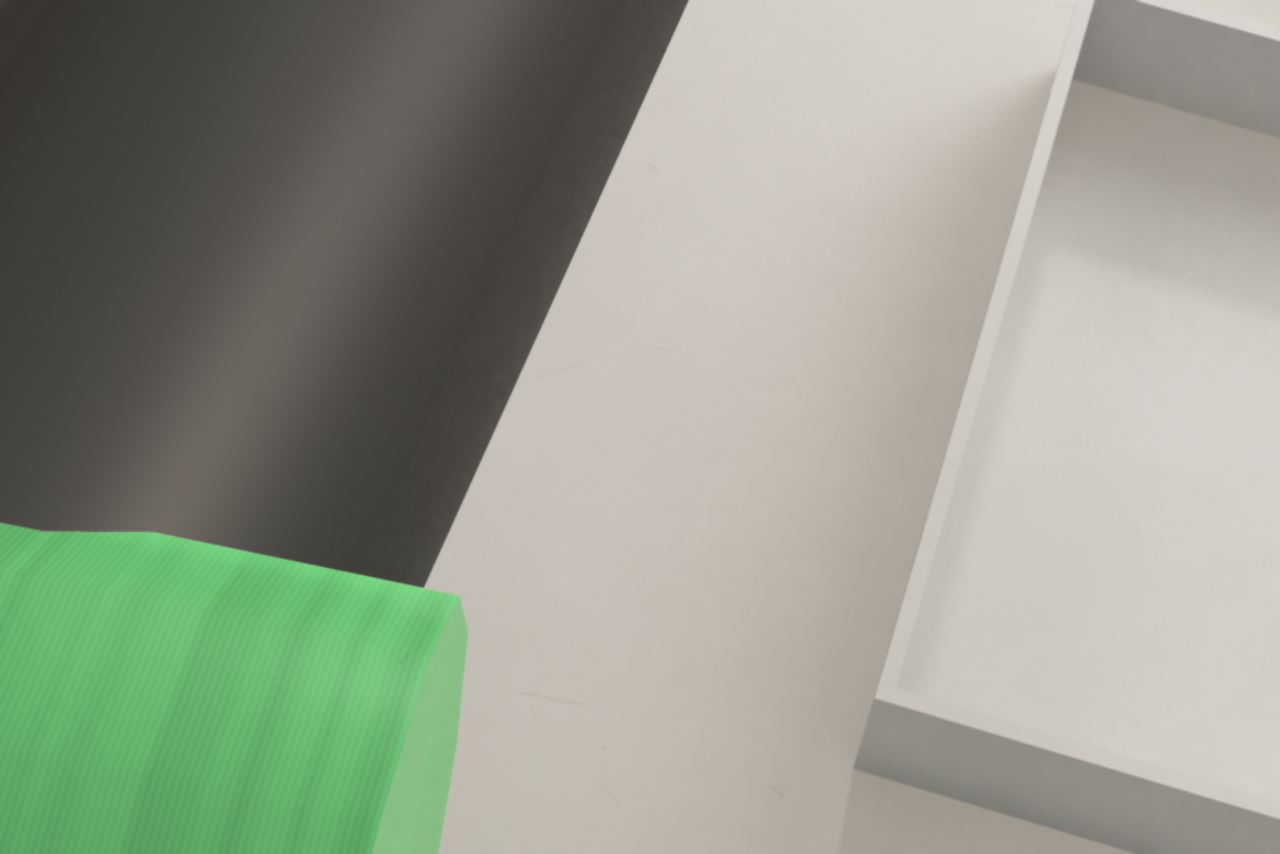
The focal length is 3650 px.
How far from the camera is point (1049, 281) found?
3.083 feet

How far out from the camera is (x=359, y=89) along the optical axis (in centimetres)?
36.9

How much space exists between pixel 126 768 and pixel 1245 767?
2.038 ft

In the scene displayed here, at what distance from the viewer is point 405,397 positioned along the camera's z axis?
1.180ft

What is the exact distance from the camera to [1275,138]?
3.156 feet

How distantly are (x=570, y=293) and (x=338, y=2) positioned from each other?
56.2 centimetres

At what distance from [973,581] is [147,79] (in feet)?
1.838

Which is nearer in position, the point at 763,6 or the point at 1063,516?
the point at 1063,516

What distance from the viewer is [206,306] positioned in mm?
346

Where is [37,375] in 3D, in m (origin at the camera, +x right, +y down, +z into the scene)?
(-0.055, -0.005, 0.336)

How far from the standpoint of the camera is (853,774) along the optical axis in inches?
34.70

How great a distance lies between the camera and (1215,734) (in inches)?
34.95

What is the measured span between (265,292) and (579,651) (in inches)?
21.49

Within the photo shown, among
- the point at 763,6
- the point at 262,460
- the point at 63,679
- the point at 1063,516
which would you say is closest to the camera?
the point at 63,679

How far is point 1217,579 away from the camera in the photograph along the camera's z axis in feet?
2.972

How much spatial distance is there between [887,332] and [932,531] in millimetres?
90

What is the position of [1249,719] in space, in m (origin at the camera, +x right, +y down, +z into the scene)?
(0.149, 0.071, 0.890)

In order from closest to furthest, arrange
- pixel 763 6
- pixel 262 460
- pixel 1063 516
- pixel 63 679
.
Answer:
1. pixel 63 679
2. pixel 262 460
3. pixel 1063 516
4. pixel 763 6

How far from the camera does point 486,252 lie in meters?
0.375

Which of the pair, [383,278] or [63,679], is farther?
[383,278]

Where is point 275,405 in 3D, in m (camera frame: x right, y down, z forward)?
(-0.034, -0.002, 0.344)

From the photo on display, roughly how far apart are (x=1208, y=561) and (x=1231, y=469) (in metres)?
0.027

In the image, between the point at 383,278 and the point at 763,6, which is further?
the point at 763,6
